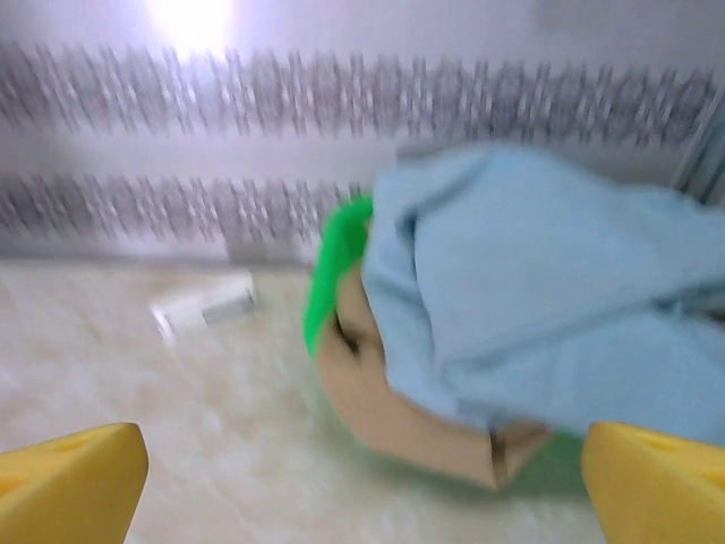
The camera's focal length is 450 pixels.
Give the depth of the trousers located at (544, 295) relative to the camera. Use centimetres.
Roughly 27.8 cm.
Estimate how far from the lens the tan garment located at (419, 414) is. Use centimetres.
The depth is 26.6 cm.
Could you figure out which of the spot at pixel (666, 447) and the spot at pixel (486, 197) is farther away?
That would be the spot at pixel (486, 197).
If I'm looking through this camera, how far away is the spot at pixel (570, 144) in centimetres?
Approximately 46.4 cm.
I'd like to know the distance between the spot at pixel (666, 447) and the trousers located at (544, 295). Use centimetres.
Best guess: 20.9 cm.
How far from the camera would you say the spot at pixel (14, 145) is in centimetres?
47.1 cm from the camera.
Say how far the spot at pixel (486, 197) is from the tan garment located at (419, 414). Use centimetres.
About 18.9 cm, straight-line.
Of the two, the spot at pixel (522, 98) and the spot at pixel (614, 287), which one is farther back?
The spot at pixel (522, 98), it's more distant.
